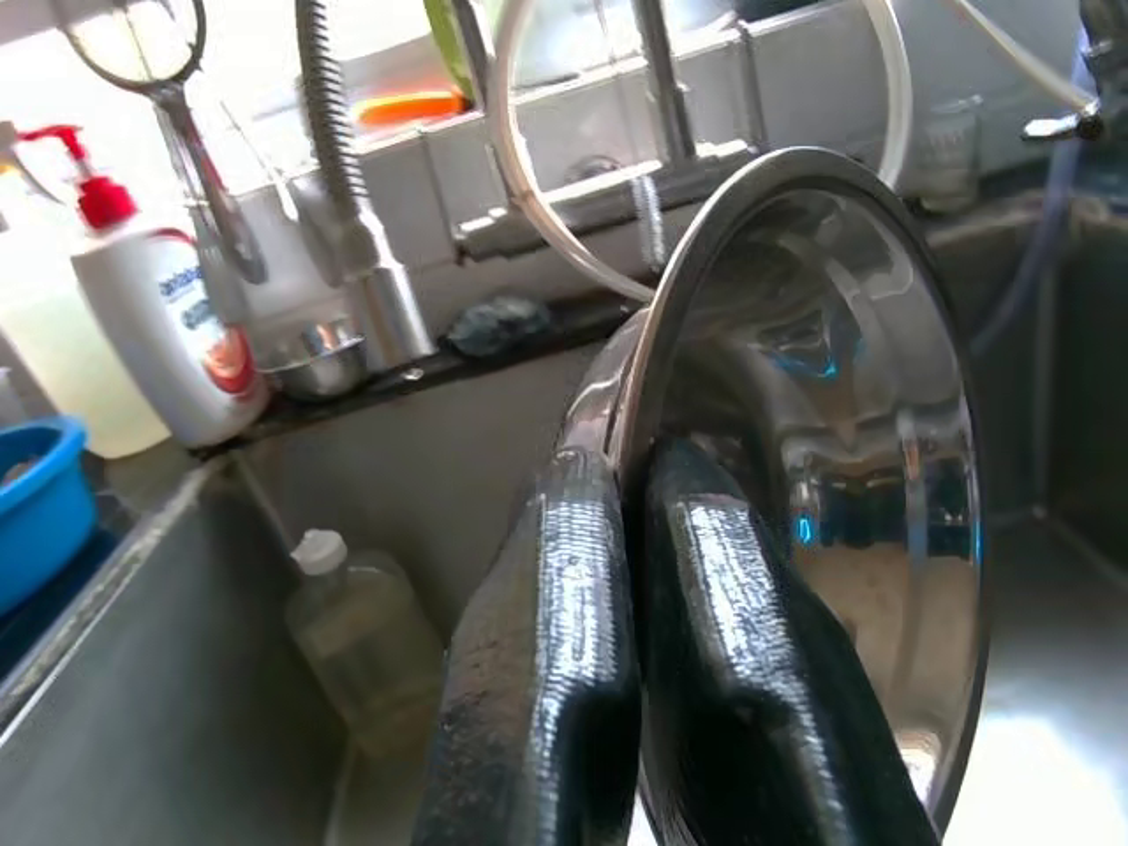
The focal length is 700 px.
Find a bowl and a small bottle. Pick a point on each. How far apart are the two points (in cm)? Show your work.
Bowl: at (48, 515), depth ≈ 33.2 cm
Small bottle: at (371, 644), depth ≈ 45.3 cm
Gap in the image plane ≈ 15.7 cm
Depth gap = 45.3 - 33.2 = 12.1 cm
Distance = sqrt(gap in the image plane^2 + depth gap^2) = sqrt(15.7^2 + 12.1^2) = 19.8 cm
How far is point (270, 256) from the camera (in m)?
0.455
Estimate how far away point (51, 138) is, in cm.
38.9
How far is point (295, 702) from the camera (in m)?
0.436
